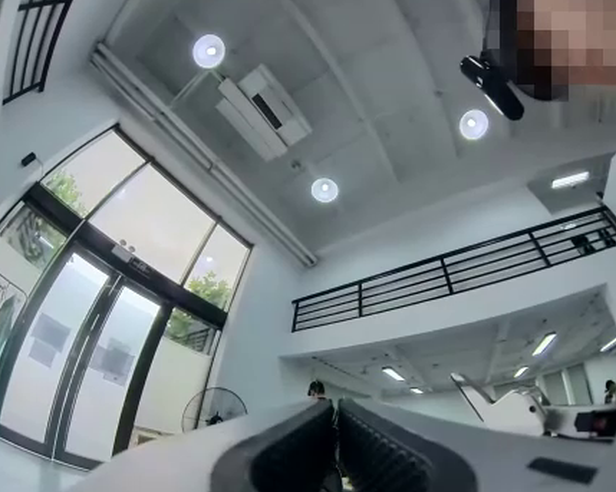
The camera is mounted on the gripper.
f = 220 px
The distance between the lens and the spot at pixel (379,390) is 6.0 metres.
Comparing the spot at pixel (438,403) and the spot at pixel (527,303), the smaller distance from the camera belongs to the spot at pixel (527,303).
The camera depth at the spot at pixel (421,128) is 4.0 metres.
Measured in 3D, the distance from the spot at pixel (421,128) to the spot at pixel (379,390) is 7.6 metres.
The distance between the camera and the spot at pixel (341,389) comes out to 4.8 metres.
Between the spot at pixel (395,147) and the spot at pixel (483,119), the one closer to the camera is the spot at pixel (483,119).
